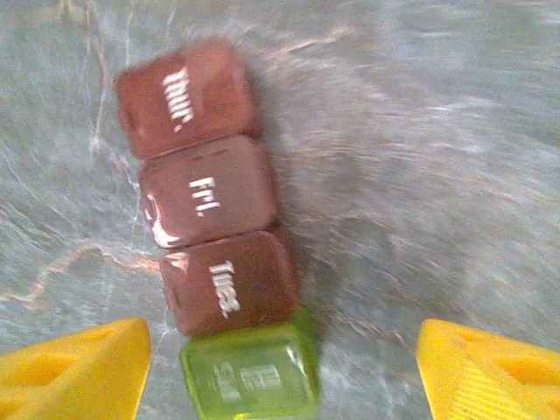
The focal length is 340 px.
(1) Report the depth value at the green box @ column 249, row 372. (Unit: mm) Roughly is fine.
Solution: roughly 103 mm
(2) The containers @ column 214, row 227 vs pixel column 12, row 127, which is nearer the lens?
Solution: the containers @ column 214, row 227
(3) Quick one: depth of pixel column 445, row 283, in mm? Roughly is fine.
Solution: roughly 111 mm
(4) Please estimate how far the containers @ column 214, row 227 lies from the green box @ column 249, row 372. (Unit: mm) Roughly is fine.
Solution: roughly 45 mm
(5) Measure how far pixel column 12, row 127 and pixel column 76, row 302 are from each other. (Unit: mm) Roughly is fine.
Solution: roughly 78 mm
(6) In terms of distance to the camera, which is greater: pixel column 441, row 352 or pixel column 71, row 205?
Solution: pixel column 71, row 205
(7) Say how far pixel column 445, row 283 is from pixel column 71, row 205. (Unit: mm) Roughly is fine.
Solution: roughly 145 mm
